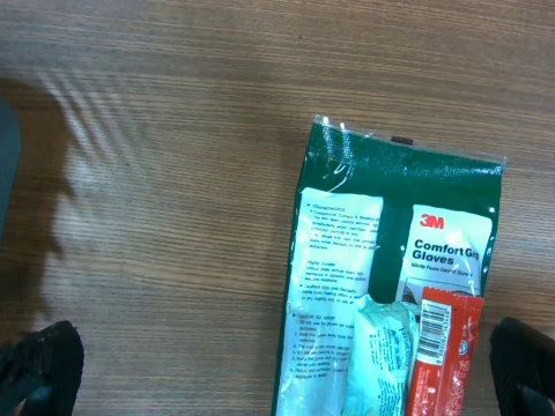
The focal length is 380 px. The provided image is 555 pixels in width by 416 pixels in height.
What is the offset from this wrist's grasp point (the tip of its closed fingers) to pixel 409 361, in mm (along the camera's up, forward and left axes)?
(-49, 104, -68)

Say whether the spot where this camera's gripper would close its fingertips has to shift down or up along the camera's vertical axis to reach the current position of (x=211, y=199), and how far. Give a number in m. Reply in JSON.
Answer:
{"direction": "up", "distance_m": 0.039}

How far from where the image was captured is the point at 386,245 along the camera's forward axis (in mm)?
232

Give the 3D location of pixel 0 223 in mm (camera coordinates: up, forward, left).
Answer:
(-9, 232, 166)

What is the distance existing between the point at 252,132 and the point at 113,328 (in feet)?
0.494

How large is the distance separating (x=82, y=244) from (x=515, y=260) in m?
0.288

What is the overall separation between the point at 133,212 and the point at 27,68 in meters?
0.111

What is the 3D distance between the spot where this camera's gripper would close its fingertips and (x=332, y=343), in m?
0.142

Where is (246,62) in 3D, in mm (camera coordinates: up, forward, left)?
(96, 249, 20)

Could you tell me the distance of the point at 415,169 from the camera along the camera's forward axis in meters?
0.232

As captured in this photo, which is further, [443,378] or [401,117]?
[401,117]

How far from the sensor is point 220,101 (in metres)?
0.247

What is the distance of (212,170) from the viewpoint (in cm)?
24.4

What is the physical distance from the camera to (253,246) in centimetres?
24.3

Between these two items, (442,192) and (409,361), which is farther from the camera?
(442,192)

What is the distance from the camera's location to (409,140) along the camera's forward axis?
251 mm

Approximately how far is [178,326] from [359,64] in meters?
0.210

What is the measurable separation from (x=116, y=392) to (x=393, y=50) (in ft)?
0.942

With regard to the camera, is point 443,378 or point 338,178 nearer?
point 443,378

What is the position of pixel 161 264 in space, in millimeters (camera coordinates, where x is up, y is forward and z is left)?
(-35, 239, 72)

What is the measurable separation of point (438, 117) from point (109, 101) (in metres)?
0.219

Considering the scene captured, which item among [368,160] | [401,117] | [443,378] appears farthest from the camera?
[401,117]

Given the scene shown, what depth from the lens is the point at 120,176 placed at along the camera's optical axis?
0.240 metres

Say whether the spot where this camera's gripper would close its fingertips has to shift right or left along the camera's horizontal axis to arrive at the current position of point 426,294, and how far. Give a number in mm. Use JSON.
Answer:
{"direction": "right", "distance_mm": 79}

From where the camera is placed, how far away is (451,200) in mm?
234

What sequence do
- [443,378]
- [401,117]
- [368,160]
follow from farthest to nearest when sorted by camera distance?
[401,117]
[368,160]
[443,378]

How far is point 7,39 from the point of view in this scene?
0.787ft
